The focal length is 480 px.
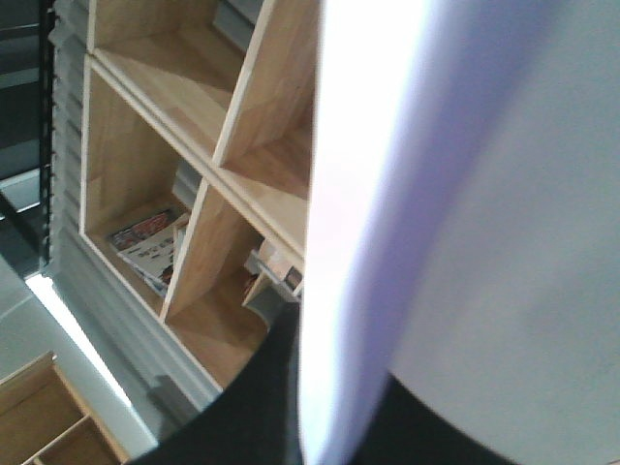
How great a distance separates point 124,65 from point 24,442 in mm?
1608

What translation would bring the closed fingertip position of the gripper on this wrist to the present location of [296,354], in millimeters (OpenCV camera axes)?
(-2, -4, -29)

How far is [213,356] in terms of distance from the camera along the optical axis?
1.188m

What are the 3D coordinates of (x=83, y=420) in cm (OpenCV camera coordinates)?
(-84.6, 76.8, 182.0)

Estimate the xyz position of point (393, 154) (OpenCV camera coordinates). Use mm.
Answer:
(14, -10, 80)

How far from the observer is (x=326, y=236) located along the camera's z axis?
3.01 inches

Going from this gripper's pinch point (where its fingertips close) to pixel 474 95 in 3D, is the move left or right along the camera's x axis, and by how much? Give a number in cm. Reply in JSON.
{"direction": "right", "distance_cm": 3.9}

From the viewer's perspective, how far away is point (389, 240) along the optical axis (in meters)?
0.086

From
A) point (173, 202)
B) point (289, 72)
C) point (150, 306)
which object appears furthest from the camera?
point (173, 202)

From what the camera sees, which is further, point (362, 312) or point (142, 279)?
point (142, 279)

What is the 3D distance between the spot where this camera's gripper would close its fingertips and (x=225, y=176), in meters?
0.694

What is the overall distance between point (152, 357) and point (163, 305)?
1.081 meters

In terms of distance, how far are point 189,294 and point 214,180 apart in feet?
1.543

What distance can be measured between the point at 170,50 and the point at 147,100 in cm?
15.4

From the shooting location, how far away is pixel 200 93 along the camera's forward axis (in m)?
0.889

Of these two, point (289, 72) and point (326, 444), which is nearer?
point (326, 444)

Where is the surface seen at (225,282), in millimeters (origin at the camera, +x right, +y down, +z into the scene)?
(-227, 178, 1302)

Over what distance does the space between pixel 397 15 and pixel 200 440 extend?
6.2cm

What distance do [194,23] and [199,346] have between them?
746 millimetres

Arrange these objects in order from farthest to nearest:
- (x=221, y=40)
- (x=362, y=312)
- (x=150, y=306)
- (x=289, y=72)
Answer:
(x=150, y=306)
(x=221, y=40)
(x=289, y=72)
(x=362, y=312)

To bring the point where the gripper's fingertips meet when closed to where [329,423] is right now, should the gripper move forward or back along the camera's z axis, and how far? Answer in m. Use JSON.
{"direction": "back", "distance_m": 0.029}

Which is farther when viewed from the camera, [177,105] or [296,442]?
[177,105]

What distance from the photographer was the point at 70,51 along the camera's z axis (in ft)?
5.409

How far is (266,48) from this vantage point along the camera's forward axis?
649 mm

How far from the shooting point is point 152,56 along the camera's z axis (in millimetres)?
900

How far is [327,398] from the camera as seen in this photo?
3.70 inches

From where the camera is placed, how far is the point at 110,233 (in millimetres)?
1269
